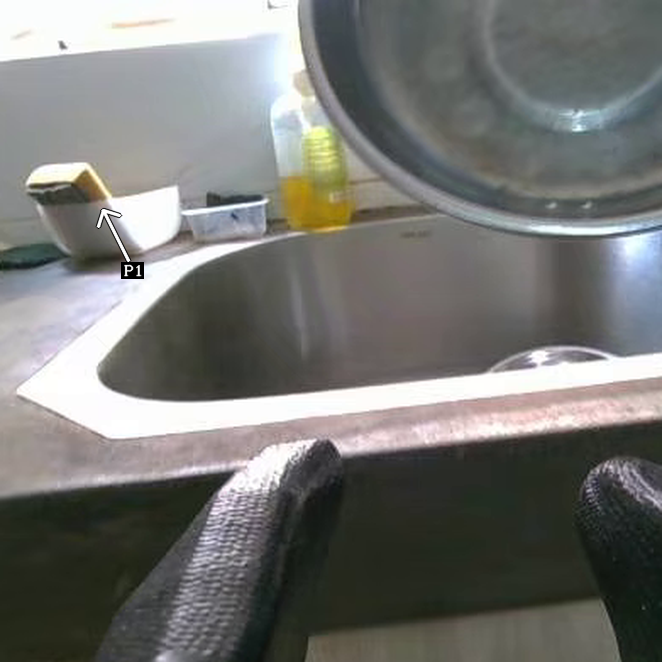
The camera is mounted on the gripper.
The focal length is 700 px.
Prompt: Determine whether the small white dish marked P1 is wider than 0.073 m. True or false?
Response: false

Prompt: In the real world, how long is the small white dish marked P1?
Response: 0.120 m

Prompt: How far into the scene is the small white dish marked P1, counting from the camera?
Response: 0.632 m

